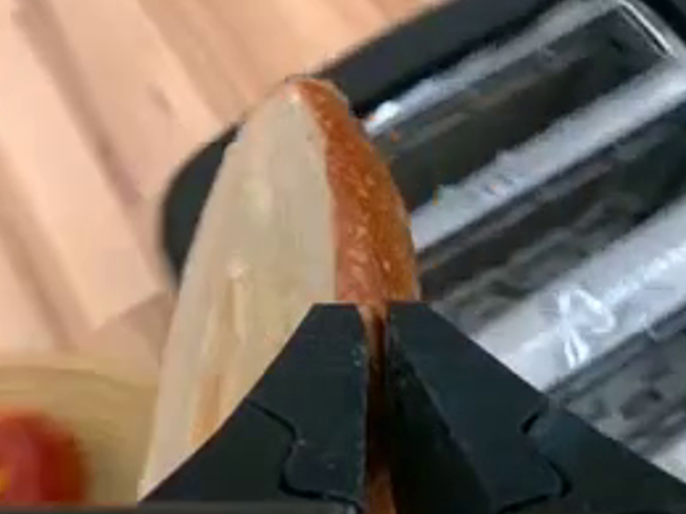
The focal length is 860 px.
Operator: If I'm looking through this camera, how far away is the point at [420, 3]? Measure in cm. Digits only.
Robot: 49.8
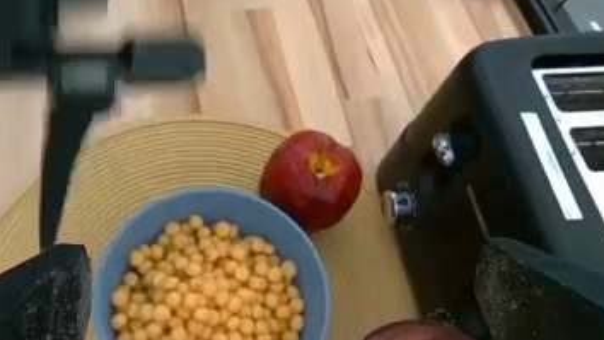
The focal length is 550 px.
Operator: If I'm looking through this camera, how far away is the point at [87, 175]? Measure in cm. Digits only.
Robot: 44.6
